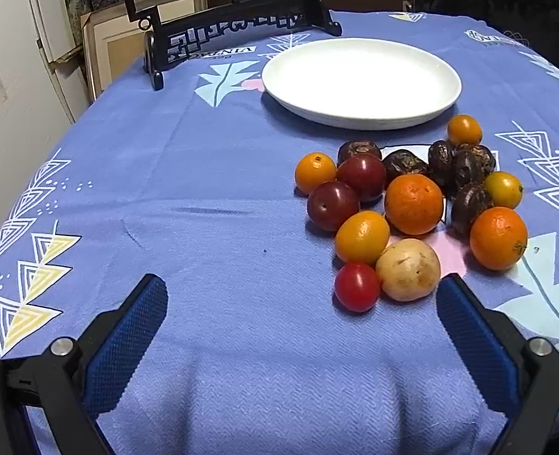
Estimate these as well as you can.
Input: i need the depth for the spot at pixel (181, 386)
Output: 18.0 centimetres
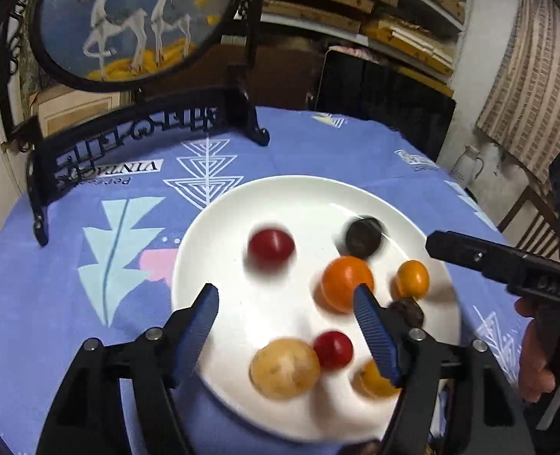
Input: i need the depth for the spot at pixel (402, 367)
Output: 6.1 centimetres
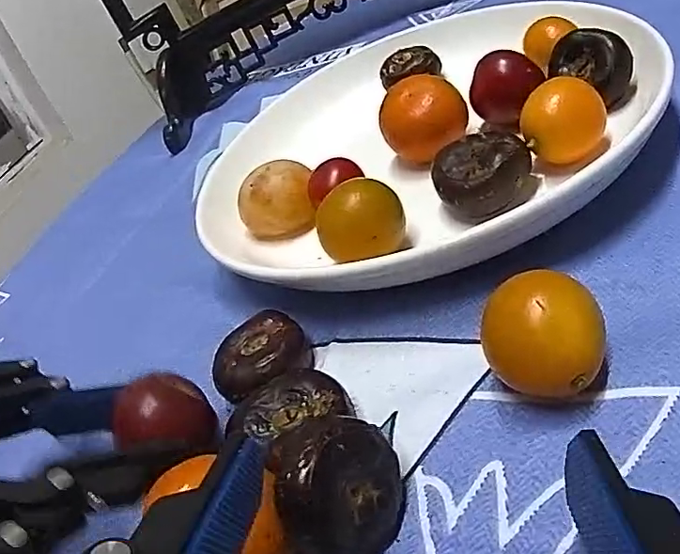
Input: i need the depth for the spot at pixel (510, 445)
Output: 16.0 centimetres
